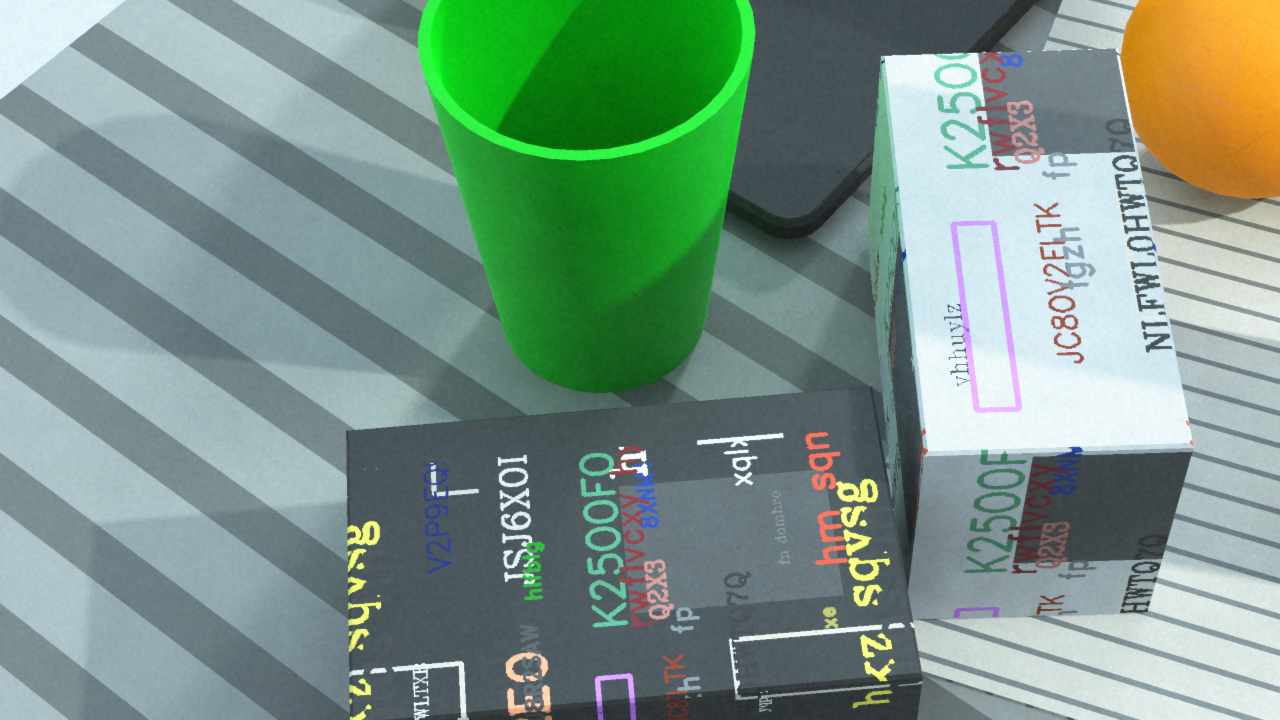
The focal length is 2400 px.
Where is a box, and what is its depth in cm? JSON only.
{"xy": [1022, 336], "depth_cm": 55.9}
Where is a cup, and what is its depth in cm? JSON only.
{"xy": [601, 218], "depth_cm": 57.2}
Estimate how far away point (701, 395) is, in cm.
64.4
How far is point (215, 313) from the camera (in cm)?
66.5
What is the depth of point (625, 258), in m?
0.589
